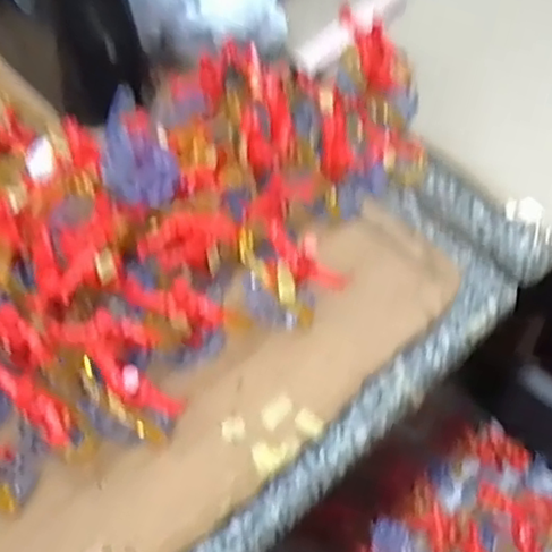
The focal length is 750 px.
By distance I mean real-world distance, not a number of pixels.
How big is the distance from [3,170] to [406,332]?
0.25m

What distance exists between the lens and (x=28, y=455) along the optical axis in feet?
1.13

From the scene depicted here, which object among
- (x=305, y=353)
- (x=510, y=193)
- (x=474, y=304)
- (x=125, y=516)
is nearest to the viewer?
(x=125, y=516)

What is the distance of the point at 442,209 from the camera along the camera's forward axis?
17.96 inches

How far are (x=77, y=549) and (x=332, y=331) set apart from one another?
15.9 cm

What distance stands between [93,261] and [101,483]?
0.340ft

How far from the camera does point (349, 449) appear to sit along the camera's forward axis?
366 mm

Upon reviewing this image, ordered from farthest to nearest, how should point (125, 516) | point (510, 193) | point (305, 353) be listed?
point (510, 193), point (305, 353), point (125, 516)

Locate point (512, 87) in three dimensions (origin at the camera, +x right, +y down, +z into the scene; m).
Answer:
(0.166, -0.130, 0.524)

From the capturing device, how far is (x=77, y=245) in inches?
14.38

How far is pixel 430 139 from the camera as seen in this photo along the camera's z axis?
19.14 inches

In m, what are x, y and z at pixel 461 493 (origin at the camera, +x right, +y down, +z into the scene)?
(0.149, 0.175, 0.580)

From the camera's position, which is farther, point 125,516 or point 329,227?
point 329,227

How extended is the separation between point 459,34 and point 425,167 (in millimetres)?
138

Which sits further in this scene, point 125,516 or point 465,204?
point 465,204

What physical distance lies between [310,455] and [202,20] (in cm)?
26.5

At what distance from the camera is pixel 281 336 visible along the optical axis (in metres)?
0.39

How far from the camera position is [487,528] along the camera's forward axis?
558 mm

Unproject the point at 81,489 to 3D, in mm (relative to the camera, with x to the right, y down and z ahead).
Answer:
(-88, 97, 340)

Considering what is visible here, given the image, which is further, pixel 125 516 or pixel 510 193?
pixel 510 193

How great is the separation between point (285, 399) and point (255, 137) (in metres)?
0.15

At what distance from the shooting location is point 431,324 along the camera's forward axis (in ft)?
1.31

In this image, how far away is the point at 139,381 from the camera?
323 millimetres
